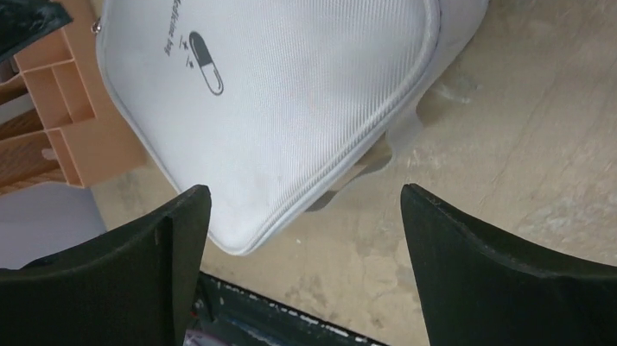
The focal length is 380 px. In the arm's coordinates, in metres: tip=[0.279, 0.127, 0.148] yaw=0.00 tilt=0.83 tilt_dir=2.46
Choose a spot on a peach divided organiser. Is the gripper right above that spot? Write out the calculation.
Peach divided organiser: pixel (69, 143)
Going straight down, the gripper lands at: (369, 153)
Offset right in the image ≈ -0.433 m
Offset up in the image ≈ -0.106 m, after correcting for the viewing angle (in raw pixels, the point is above the landing spot)
Image right, in the arm's axes = (cos(yaw), sin(yaw)) = (cos(0.00), sin(0.00)) = (1.000, 0.000)
Image up, in the arm's axes = (-sin(yaw), cos(yaw)) = (0.000, 1.000)
Move = offset right × image right + offset up × image up = -0.433 × (1.000, 0.000) + (-0.106) × (0.000, 1.000) = (-0.433, -0.106) m
Goal = tip + move = (0.279, 0.127) + (-0.433, -0.106) = (-0.154, 0.021) m
Distance to move = √((-0.433)² + (-0.106)²) = 0.446 m
Lined up (within 0.02 m)? 0.446 ≥ 0.02, so no
